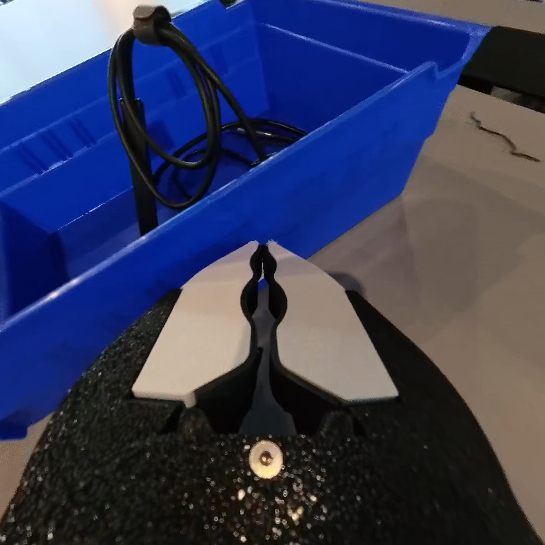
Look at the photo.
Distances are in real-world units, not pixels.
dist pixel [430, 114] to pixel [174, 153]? 0.211 m
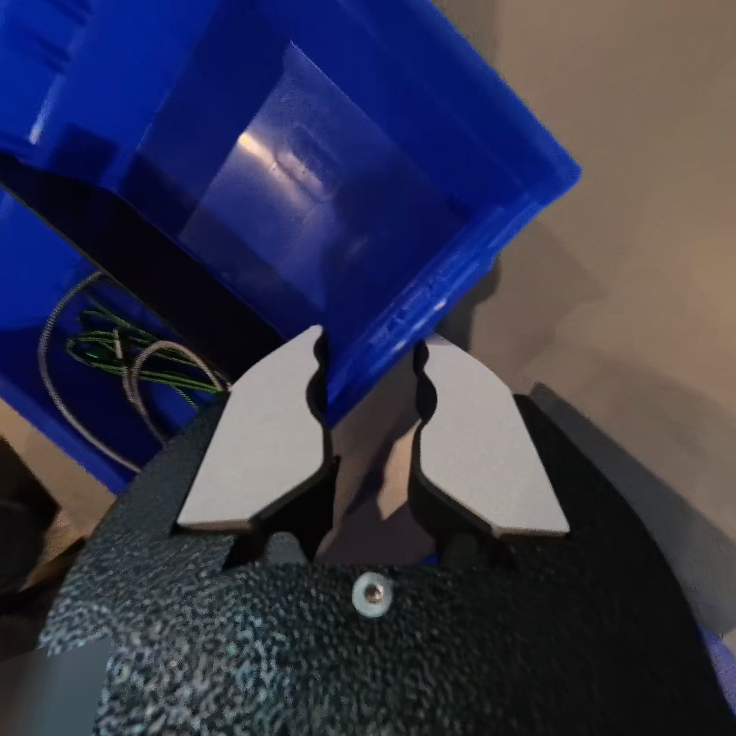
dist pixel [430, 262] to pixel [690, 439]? 0.192 m
